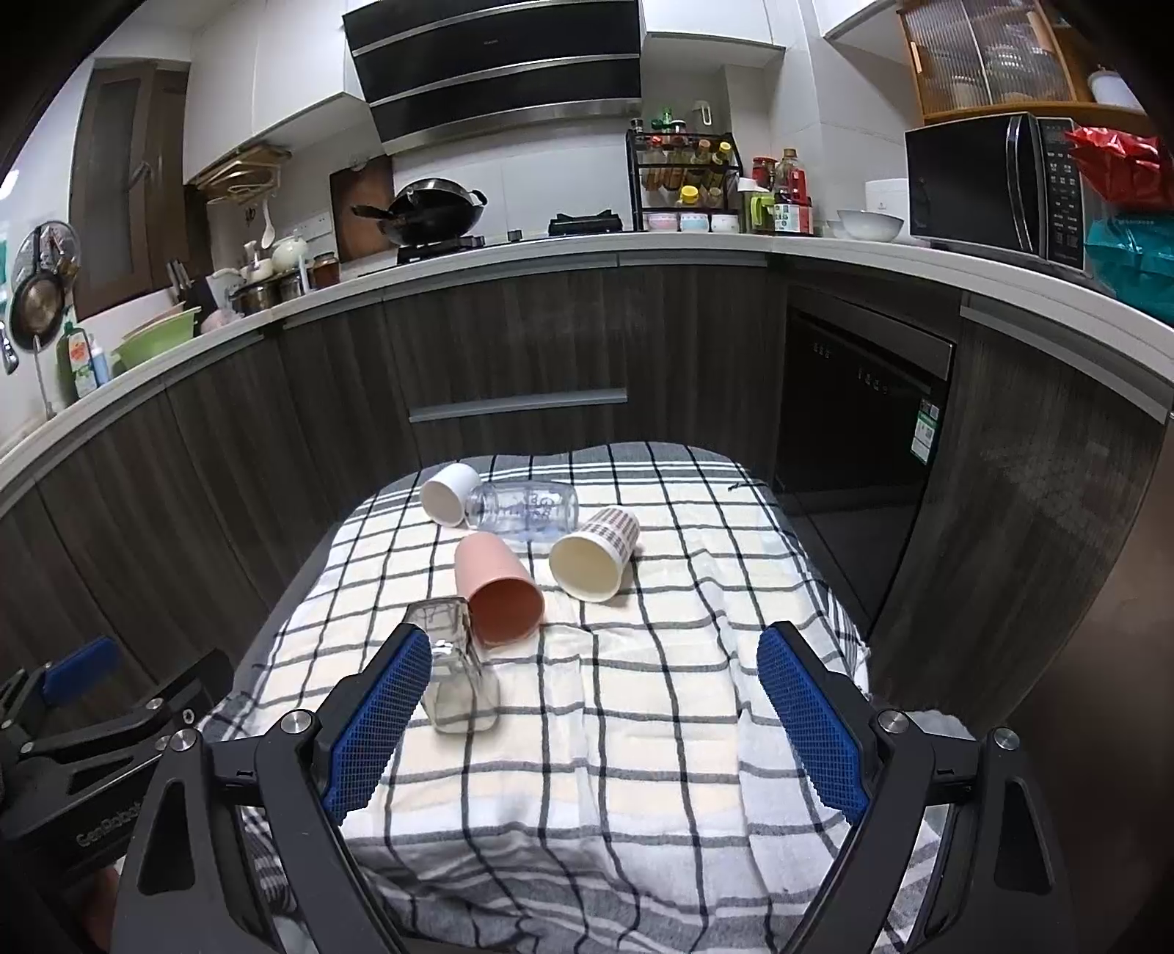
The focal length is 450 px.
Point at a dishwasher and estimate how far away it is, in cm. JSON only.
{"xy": [866, 379], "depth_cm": 65.8}
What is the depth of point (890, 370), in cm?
57.9
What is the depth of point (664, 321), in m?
1.029
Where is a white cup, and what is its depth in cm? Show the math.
Location: (446, 492)
Edges: (435, 521), (461, 463)
Size in pixels = sqrt((461 - 435)^2 + (521 - 463)^2) = 64 px
Physical size ≈ 8.5 cm
Depth = focal length * physical size / size in pixels = 450 * 8.5 / 64 = 59.8 cm
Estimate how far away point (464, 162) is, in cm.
123.3
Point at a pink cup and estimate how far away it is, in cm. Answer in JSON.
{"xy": [507, 604], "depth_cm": 40.6}
